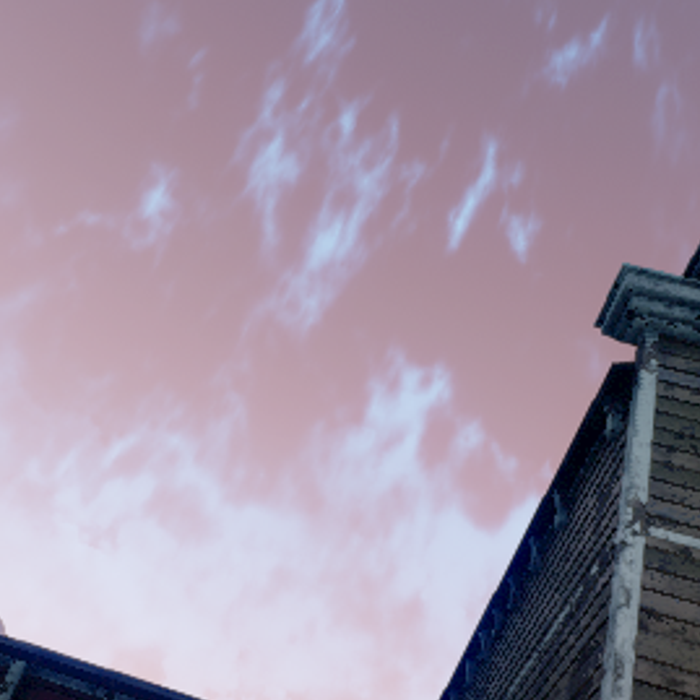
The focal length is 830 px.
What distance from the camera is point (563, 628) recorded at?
334 inches

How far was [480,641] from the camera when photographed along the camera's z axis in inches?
525

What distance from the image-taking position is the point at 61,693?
28.0ft

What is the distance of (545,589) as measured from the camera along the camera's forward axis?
10.1 metres

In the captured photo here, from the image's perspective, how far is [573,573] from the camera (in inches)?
346

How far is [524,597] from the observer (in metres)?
11.3

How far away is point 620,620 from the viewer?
6.67m
